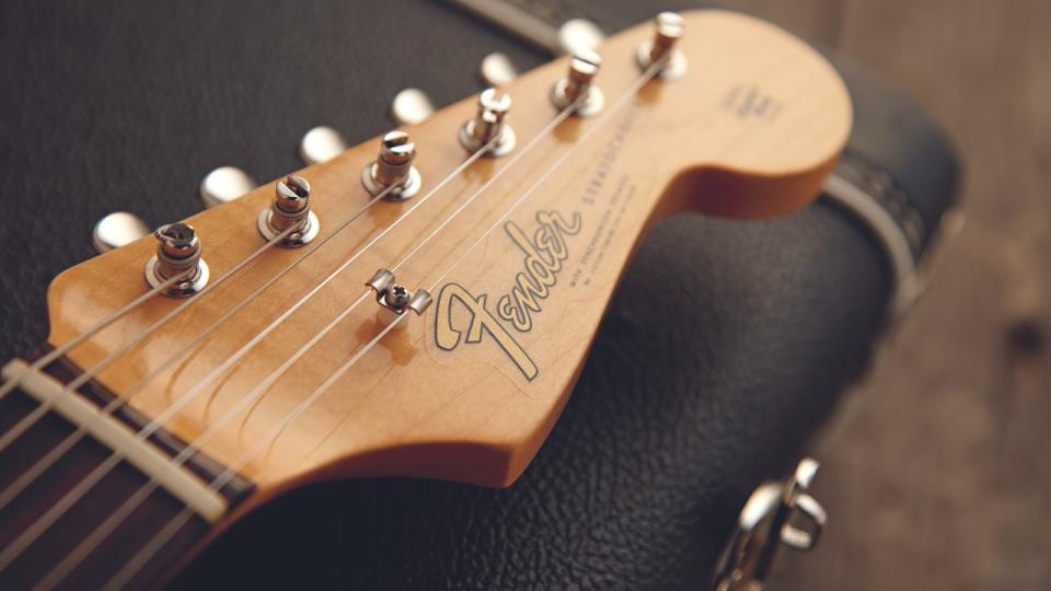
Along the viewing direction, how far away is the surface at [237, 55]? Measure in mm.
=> 310 mm.
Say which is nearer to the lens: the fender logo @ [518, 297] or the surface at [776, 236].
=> The fender logo @ [518, 297].
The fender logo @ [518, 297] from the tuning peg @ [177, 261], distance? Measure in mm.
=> 59 mm.
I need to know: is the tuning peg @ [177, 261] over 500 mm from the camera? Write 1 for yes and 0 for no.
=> 0
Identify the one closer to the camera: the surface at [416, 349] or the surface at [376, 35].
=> The surface at [416, 349].
